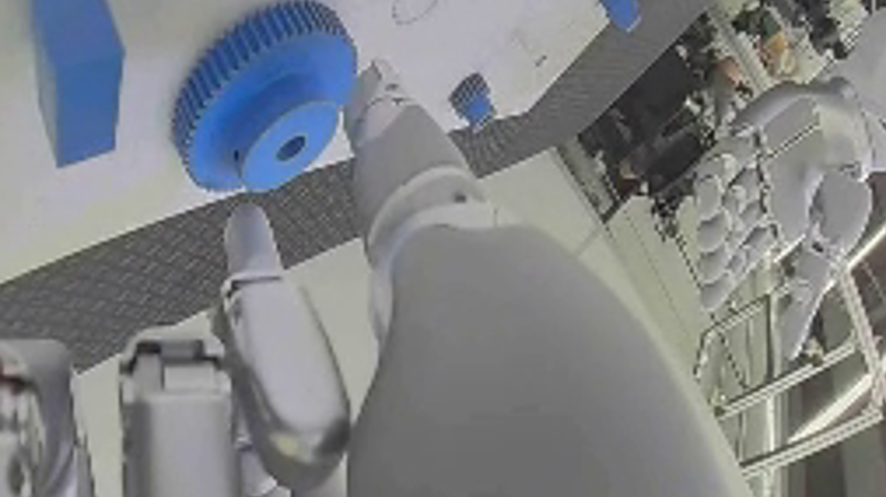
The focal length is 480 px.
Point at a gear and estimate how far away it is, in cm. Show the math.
Location: (264, 96)
Edges: (181, 155), (350, 43)
Apparent span = √((350 − 181)² + (155 − 43)²) = 203 px
True span ≈ 5.5 cm
Distance = focal length × true span ÷ apparent span = 480 × 5.5 ÷ 203 = 13.0 cm
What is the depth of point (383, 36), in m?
0.162
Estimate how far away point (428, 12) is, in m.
0.166
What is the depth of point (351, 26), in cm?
14.5
